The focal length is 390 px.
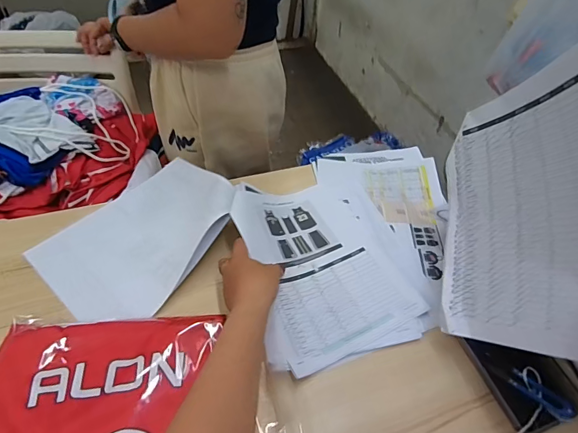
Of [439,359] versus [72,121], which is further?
[72,121]

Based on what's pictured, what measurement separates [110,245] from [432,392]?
0.490 meters

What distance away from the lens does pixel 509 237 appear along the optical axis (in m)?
0.435

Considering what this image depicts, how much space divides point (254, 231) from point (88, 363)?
0.264 m

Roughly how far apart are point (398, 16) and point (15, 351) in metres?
1.855

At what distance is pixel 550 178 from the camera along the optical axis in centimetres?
39.3

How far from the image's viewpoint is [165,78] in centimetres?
72.0

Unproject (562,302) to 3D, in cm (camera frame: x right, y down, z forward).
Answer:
(26.2, 8.3, 37.2)

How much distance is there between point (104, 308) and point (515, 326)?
19.71 inches

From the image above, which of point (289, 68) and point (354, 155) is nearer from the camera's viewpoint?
point (354, 155)

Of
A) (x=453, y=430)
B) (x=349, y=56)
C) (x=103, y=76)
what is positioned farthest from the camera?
(x=349, y=56)

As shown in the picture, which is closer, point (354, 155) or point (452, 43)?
point (354, 155)

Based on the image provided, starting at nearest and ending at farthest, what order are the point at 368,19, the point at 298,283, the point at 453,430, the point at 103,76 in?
the point at 453,430, the point at 298,283, the point at 103,76, the point at 368,19

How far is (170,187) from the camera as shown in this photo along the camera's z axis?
2.099ft

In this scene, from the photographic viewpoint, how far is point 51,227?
65.0 centimetres

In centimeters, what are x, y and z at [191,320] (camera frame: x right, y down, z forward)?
(-12.7, 13.5, 50.4)

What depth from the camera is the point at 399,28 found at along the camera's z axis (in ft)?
5.722

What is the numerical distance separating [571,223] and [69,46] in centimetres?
98.9

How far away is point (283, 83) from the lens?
79.0 cm

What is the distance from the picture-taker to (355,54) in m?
2.212

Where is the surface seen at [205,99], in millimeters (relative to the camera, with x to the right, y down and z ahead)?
(-152, -213, 707)

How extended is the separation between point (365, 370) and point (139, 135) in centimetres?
68.0

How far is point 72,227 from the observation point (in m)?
0.625
